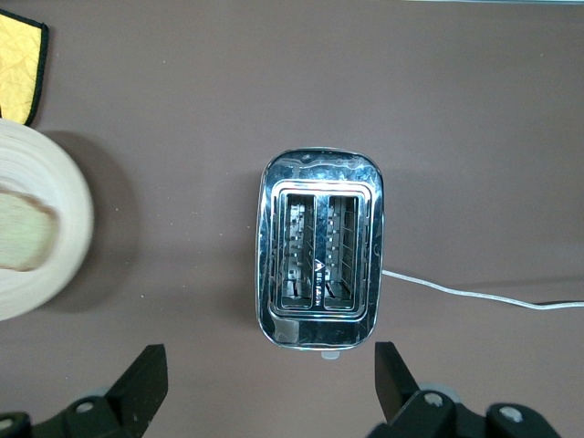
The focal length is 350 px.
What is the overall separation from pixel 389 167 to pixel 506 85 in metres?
0.25

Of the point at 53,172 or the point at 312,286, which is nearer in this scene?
the point at 312,286

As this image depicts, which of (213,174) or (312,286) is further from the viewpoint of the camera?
(213,174)

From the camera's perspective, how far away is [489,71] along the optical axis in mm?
608

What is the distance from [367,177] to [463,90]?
1.065 feet

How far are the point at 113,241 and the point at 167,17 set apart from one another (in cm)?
39.1

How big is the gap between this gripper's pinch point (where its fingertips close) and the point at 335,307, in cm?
29.2

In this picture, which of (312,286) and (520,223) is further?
(520,223)

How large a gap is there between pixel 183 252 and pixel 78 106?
30.6 cm

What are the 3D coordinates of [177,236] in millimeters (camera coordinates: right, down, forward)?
(-201, 28, 607)

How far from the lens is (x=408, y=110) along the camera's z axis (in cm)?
60.7

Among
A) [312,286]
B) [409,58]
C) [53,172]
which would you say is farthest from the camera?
[409,58]

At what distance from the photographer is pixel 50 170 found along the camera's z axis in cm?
56.6

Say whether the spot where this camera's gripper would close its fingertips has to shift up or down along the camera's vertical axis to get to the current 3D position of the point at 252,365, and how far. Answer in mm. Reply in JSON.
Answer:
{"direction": "down", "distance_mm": 196}

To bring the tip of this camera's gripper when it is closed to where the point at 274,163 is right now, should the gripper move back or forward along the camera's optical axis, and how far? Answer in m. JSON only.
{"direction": "forward", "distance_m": 0.261}

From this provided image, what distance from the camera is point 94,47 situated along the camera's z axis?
23.26 inches

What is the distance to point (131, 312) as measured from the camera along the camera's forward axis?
2.006 feet

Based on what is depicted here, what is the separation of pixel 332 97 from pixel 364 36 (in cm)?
11.8

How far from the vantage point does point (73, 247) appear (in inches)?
23.10

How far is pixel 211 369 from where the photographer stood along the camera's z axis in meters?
0.62

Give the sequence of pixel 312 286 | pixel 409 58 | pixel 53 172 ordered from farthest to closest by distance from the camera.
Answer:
pixel 409 58
pixel 53 172
pixel 312 286

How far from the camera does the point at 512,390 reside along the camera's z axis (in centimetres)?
63.2

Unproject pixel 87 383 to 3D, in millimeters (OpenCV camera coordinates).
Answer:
(-365, 288, 616)

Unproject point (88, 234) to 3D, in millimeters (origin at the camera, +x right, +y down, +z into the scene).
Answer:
(-344, 23, 588)

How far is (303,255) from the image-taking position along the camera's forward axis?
0.49 meters

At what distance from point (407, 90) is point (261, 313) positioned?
0.45 meters

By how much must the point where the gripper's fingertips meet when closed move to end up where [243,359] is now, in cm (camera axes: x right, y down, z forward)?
(-7.9, 18.6, 45.6)
